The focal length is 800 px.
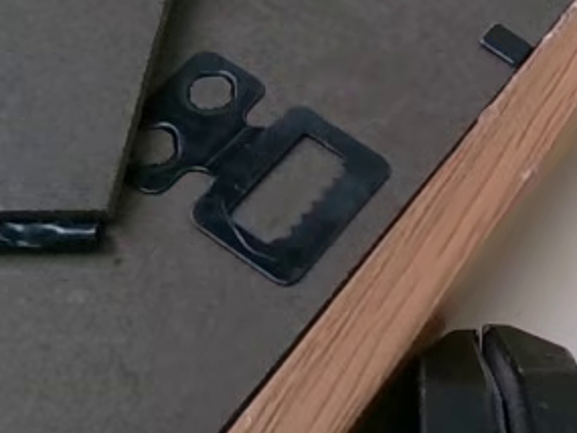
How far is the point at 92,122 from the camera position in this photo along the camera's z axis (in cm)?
9.6

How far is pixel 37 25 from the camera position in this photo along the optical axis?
104 mm

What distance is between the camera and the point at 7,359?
8.3cm

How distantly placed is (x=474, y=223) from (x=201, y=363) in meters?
0.033

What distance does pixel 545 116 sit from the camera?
0.095 metres

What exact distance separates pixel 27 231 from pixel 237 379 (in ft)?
0.095

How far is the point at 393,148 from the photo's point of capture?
9.5 cm

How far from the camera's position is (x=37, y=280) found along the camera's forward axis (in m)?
0.088

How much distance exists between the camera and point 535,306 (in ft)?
0.352

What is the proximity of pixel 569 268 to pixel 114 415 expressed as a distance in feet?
0.221

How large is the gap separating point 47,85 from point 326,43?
3.4cm

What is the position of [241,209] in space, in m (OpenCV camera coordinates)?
(-0.005, -0.001, 0.091)

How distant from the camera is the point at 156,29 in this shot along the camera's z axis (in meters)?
0.103

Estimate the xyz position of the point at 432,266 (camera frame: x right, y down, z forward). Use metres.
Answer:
(0.015, 0.005, 0.084)

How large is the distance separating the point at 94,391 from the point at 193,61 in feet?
0.145

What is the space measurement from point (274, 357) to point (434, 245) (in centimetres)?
2.1

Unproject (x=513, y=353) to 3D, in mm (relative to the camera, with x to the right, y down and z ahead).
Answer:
(21, 13, 73)

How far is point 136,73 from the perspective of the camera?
0.100 m
